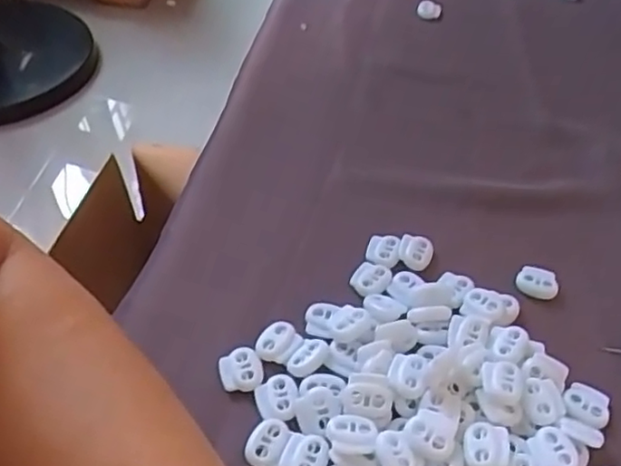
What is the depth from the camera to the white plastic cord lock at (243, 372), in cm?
30.0
